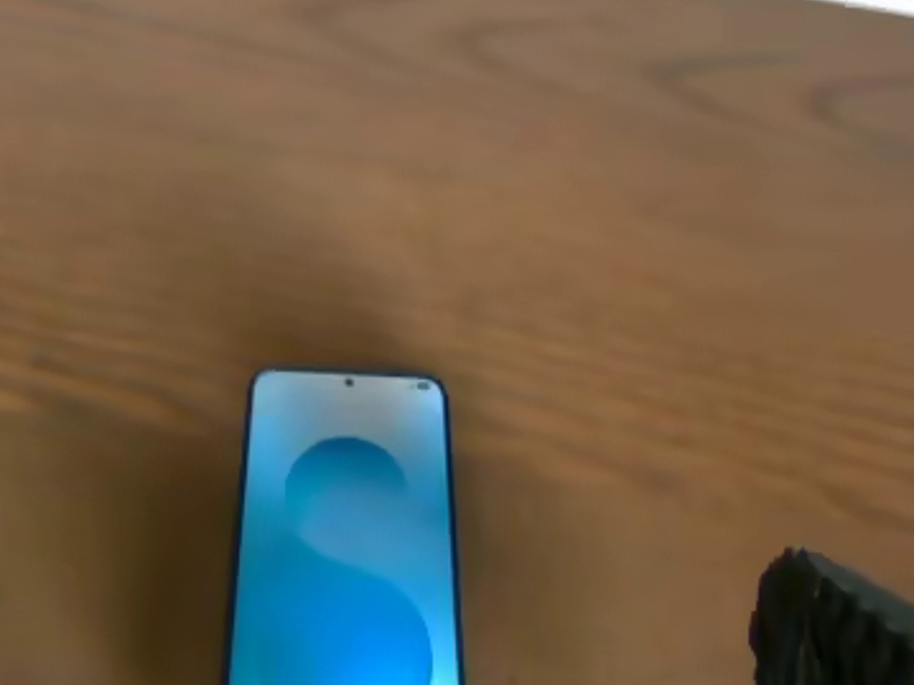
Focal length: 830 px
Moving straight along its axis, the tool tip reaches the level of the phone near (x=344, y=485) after 16 centimeters.
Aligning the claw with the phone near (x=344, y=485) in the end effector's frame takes 1 centimeter to the left and 11 centimeters down.
